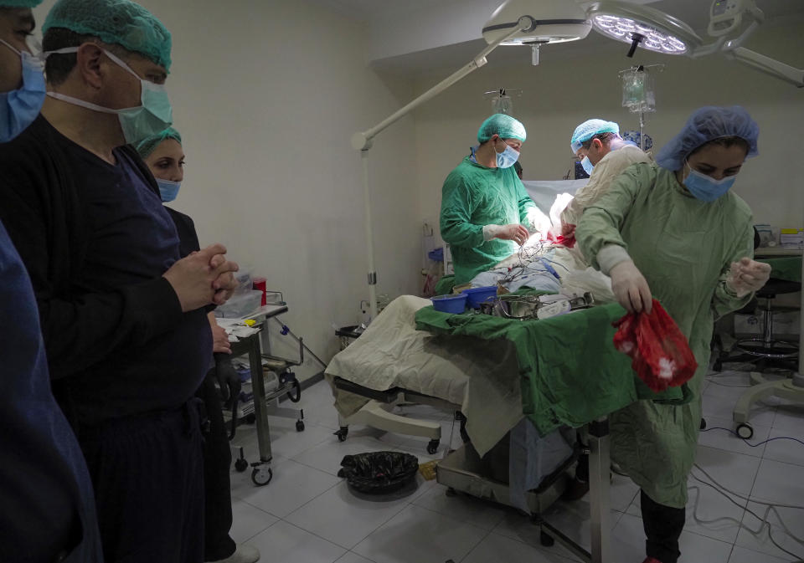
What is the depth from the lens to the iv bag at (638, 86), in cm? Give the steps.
Edges: (638, 65), (638, 114)
Actual size across the line of sight ≈ 28.4 cm
Size in the image = 114 - 65 = 49 px
Focal length ≈ 540 px
Depth = focal length · actual size / size in the image = 540 · 28.4 / 49 = 313.0 cm
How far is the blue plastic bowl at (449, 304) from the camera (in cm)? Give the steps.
Edges: (431, 303), (466, 303)
Actual size across the line of sight ≈ 11.7 cm
Size in the image = 466 - 431 = 35 px
Depth = focal length · actual size / size in the image = 540 · 11.7 / 35 = 180.5 cm
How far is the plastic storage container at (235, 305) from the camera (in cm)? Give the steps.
Edges: (214, 311), (261, 300)
Actual size across the line of sight ≈ 26.5 cm
Size in the image = √((261 - 214)² + (311 - 300)²) = 48 px
Depth = focal length · actual size / size in the image = 540 · 26.5 / 48 = 298.1 cm
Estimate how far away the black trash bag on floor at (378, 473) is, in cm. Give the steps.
Edges: (337, 473), (417, 473)
Actual size across the line of sight ≈ 38.2 cm
Size in the image = 417 - 337 = 80 px
Depth = focal length · actual size / size in the image = 540 · 38.2 / 80 = 257.9 cm
